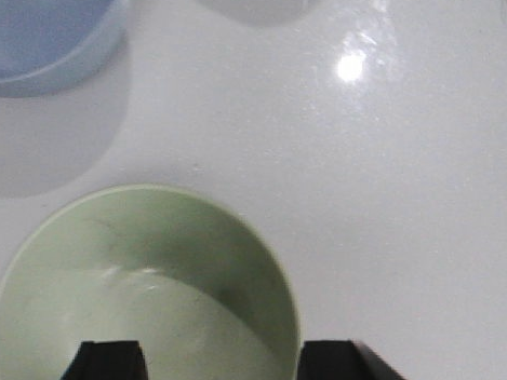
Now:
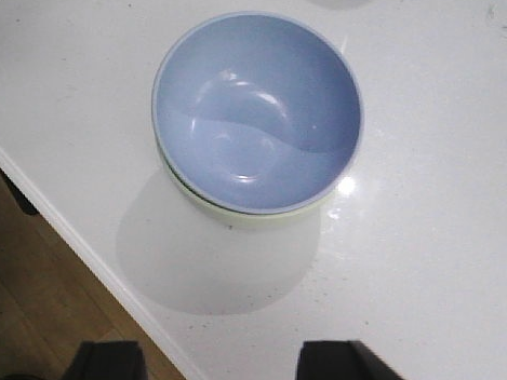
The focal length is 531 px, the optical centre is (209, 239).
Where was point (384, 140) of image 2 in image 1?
[350, 256]
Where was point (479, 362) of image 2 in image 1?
out of view
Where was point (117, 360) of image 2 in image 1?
on the gripper
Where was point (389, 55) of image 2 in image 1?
[355, 104]
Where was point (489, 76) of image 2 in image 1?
out of view
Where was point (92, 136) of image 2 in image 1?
out of view
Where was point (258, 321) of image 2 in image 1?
out of view
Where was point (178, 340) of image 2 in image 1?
out of view
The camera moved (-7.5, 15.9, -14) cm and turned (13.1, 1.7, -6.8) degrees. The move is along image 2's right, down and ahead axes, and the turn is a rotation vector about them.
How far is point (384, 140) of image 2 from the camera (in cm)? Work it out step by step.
Same point in image 1: (350, 256)
Lens distortion: small
Corrected for the turn = (350, 256) rotated by (-13.1, -1.7, 6.8) degrees = (328, 396)
Shift in y = 396 − 140 = 256 px
Pixels from centre = 396 − 239 = 157 px
Depth = (focal length × move down − pixels from centre × move ahead) ÷ shift = (531 × 15.9 − 157 × (-14)) ÷ 256 = (8442.9 − (-2198)) ÷ 256 = 10640.9 ÷ 256 = 41.6 cm
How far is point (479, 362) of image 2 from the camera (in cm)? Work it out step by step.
Same point in image 1: out of view, so can't triangulate
Depth by eye ≈ 34.6 cm
